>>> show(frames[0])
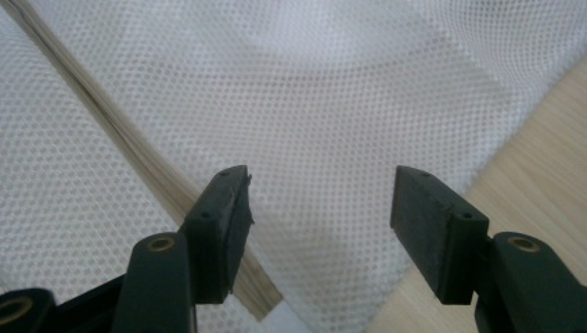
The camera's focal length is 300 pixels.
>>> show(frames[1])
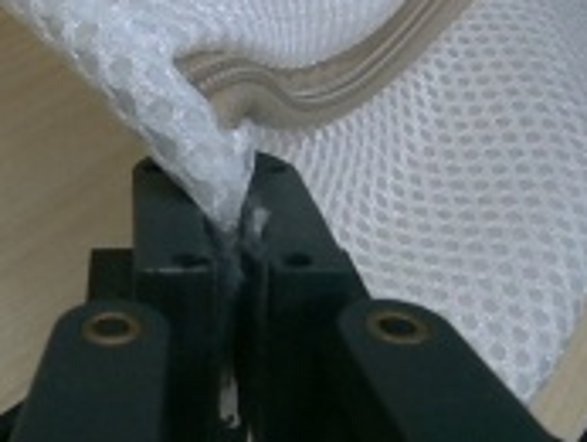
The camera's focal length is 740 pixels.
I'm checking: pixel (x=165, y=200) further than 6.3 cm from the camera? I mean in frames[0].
Yes
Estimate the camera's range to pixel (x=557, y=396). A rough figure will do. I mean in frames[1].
The picture puts pixel (x=557, y=396) at a depth of 18 cm.
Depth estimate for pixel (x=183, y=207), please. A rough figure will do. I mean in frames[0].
From the lens, pixel (x=183, y=207) is about 15 cm away.
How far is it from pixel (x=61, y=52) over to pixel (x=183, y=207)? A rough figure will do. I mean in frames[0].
The 3D distance between pixel (x=61, y=52) and pixel (x=183, y=207) comes to 13 cm.
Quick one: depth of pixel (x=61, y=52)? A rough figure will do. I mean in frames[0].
The distance between the lens and pixel (x=61, y=52) is 18 cm.
